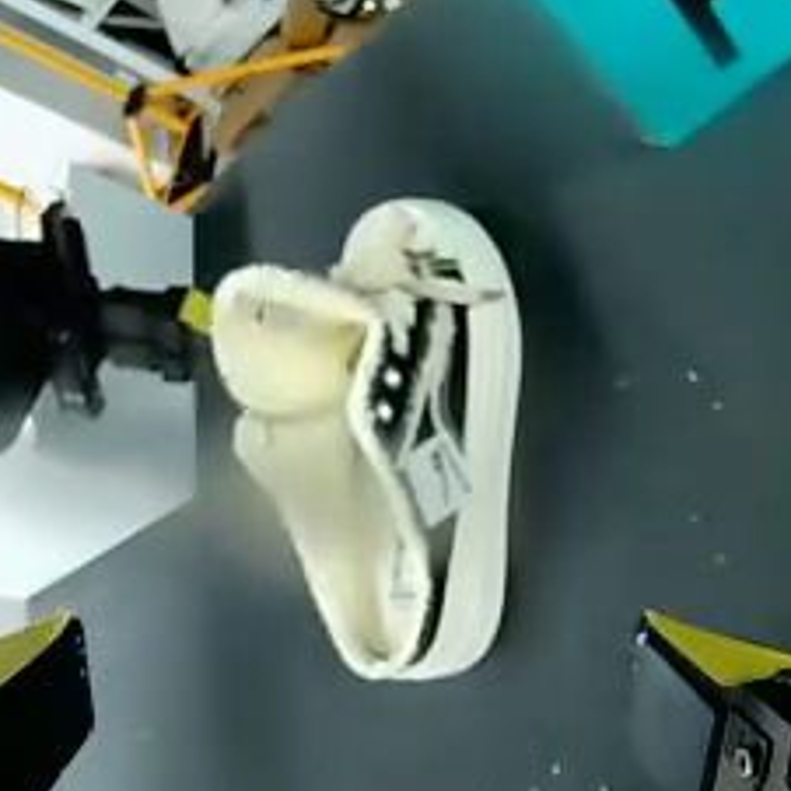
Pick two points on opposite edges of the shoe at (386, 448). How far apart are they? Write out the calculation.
Physical size ≈ 13.4 cm
Endpoints: (258, 486), (516, 410)
Size in the image = √((516 − 258)² + (486 − 410)²) = 269 px
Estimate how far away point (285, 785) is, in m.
0.404
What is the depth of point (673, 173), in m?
0.342
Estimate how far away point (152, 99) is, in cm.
223.2
